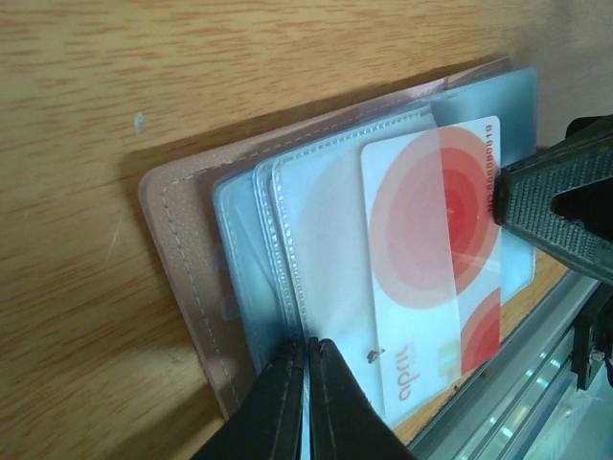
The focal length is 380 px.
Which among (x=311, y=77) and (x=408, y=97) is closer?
(x=311, y=77)

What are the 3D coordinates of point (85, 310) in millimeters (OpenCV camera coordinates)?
(-41, 15, 69)

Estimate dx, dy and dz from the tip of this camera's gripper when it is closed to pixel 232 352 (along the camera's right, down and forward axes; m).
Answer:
(-0.017, -0.004, -0.007)

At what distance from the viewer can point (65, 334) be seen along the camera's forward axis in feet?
0.222

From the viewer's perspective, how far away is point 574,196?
0.477 ft

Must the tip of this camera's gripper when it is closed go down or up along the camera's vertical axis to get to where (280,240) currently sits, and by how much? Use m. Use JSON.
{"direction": "up", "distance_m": 0.031}

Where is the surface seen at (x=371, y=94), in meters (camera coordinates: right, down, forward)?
(0.019, -0.038, 0.107)

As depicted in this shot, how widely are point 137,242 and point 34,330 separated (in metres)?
0.022

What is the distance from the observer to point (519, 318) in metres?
0.213

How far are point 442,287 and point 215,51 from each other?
90 millimetres

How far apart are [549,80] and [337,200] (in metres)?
0.162

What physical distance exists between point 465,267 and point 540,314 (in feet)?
0.640

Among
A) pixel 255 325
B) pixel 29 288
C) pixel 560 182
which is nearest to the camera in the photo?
pixel 29 288

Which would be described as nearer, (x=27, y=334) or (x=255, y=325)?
(x=27, y=334)

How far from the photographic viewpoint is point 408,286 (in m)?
0.107

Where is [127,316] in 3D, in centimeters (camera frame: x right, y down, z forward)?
(-3.5, 1.8, 7.4)

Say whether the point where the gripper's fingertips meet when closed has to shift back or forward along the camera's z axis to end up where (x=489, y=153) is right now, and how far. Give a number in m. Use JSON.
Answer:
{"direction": "forward", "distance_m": 0.019}

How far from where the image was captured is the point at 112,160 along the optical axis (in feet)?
0.223

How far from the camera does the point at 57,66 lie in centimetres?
6.1

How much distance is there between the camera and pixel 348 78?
101mm

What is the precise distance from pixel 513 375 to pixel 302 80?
8.95 inches

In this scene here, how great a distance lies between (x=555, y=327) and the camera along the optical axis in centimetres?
25.9

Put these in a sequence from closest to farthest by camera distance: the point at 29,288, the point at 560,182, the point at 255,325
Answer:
the point at 29,288
the point at 255,325
the point at 560,182

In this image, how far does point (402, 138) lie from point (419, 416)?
12.1 cm

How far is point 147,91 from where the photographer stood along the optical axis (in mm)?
70

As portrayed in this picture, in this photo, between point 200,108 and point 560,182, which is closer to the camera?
point 200,108

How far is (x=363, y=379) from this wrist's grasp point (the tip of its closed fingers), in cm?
2.1
